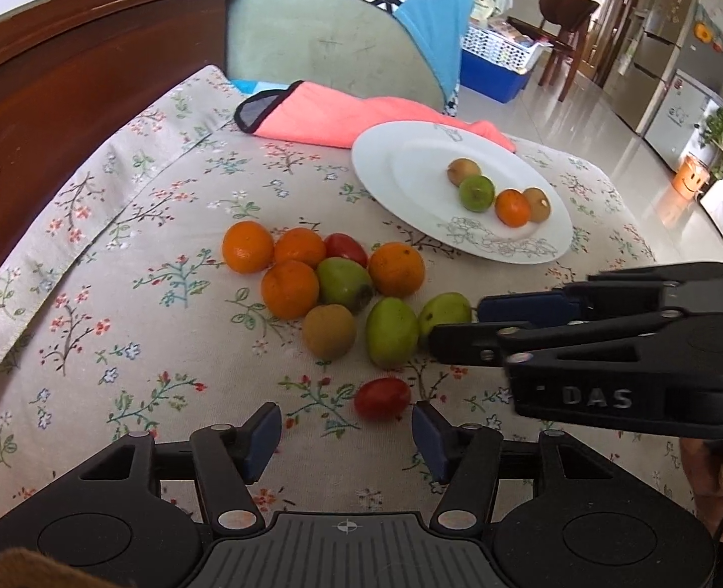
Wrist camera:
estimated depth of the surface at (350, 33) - 40.2 cm
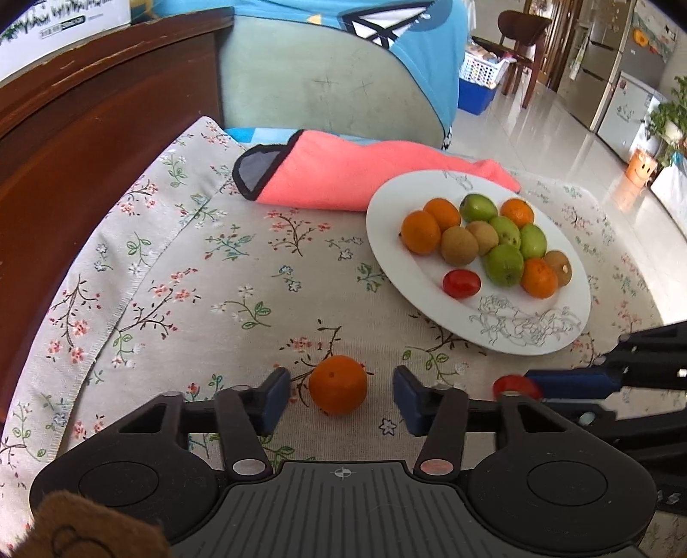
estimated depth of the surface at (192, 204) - 25.4 cm
